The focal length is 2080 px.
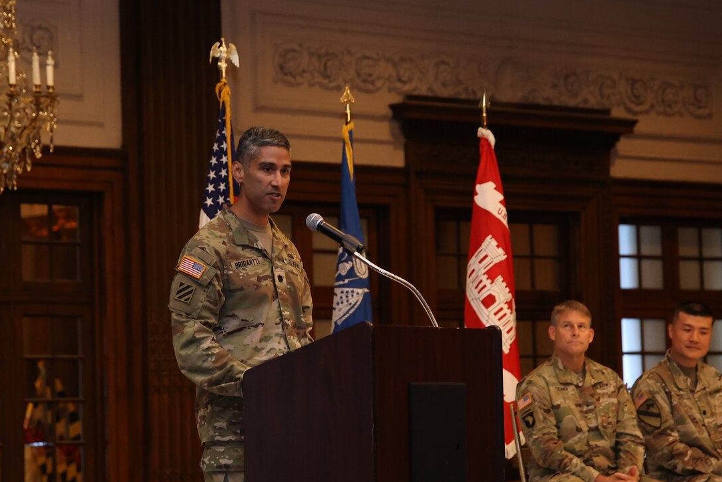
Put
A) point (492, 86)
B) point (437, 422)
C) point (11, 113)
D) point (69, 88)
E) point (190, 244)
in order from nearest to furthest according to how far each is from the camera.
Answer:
1. point (437, 422)
2. point (190, 244)
3. point (11, 113)
4. point (69, 88)
5. point (492, 86)

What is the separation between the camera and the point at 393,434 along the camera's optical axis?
400 cm

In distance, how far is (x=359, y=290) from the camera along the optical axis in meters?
11.1

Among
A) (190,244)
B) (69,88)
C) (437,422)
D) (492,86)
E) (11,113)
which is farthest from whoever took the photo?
(492,86)

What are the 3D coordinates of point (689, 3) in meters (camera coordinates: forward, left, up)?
(15.43, -2.44, 1.76)

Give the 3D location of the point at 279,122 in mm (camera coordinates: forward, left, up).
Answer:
(12785, 501, 727)

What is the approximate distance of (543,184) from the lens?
14.2 metres

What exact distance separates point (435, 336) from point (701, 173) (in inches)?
447

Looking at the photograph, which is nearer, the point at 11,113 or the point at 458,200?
the point at 11,113

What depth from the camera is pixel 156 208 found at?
38.9ft

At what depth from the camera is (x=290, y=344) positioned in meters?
5.51

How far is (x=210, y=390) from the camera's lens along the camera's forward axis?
510 centimetres

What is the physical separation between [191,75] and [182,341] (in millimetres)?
7233

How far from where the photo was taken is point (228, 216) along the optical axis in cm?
560

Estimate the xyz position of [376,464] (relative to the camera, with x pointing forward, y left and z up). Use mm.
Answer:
(3912, -29, -421)

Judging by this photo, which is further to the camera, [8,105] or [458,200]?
[458,200]

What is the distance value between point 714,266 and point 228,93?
5.88 m

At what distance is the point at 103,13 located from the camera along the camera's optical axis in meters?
12.0

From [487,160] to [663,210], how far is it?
3.50m

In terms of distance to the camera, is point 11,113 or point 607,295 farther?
point 607,295

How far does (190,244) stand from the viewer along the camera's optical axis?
5.40m

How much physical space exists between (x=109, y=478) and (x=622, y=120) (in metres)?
4.80

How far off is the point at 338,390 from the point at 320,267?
9009 mm
